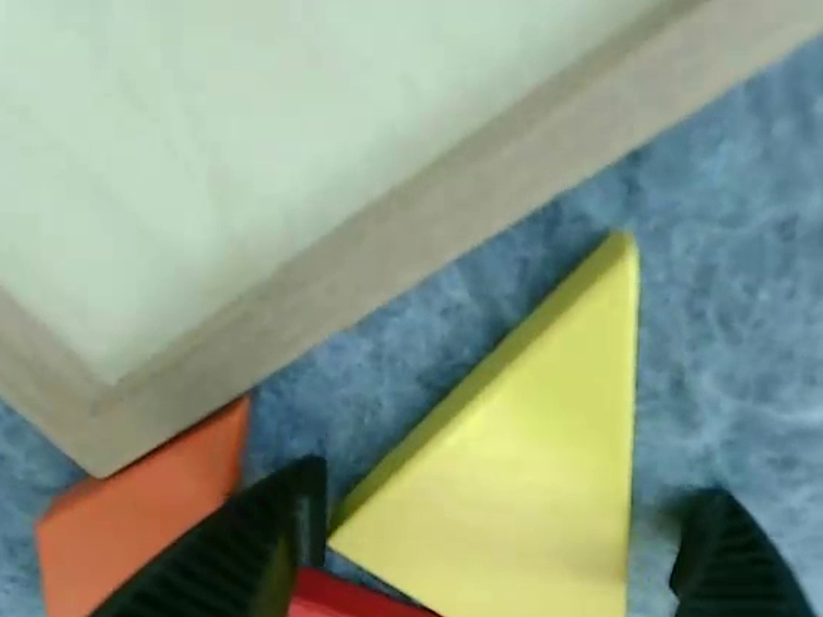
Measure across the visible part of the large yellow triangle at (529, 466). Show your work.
Physical size: about 3.7 cm
Endpoints: (384, 461), (630, 471)
Size in pixels = sqrt((630 - 384)^2 + (471 - 461)^2) = 246 px
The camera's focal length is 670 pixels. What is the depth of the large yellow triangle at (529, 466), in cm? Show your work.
Depth = focal length * physical size / size in pixels = 670 * 3.7 / 246 = 10.1 cm
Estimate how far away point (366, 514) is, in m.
0.105
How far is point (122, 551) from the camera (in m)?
0.117
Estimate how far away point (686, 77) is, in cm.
6.8
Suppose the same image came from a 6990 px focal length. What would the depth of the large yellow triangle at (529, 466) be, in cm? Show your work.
Depth = focal length * physical size / size in pixels = 6990 * 3.7 / 246 = 105.1 cm
